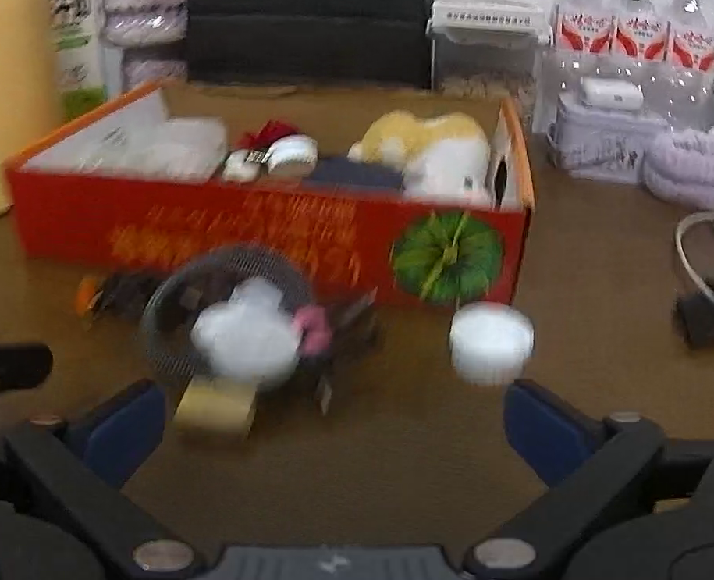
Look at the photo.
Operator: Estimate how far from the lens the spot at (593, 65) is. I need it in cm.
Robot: 52.6 cm
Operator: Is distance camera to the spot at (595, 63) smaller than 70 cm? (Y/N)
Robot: Y
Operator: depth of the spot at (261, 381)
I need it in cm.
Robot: 25.0 cm
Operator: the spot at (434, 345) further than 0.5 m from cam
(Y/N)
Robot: N
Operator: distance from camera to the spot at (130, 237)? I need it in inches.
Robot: 13.0 in
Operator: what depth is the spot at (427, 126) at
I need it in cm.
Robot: 44.0 cm
